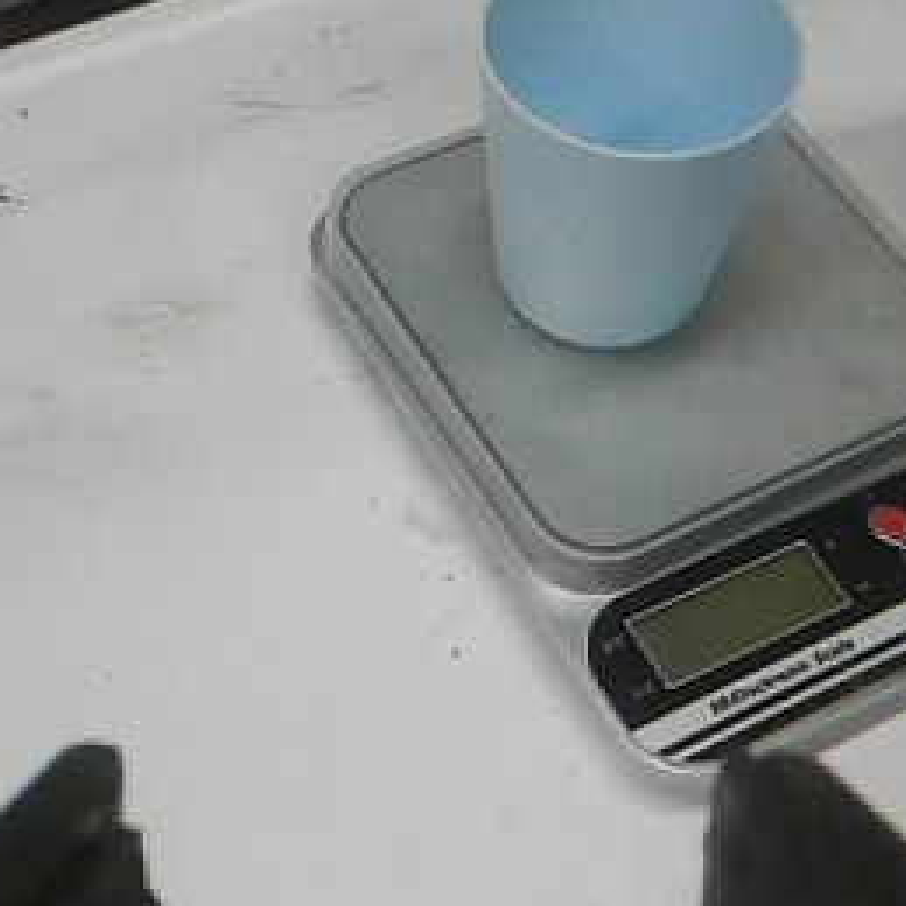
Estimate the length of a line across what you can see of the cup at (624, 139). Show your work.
Physical size ≈ 6.5 cm
Opposite edges: (484, 139), (767, 139)
Apparent size = 767 - 484 = 283 px
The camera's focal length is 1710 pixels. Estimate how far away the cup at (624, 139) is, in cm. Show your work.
Distance from the camera = focal length · physical size / apparent size = 1710 · 6.5 / 283 = 39.3 cm
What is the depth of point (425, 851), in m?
0.40
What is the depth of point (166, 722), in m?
0.42
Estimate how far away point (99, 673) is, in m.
0.43
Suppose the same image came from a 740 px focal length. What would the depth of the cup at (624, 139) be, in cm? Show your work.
Distance from the camera = focal length · physical size / apparent size = 740 · 6.5 / 283 = 17.0 cm
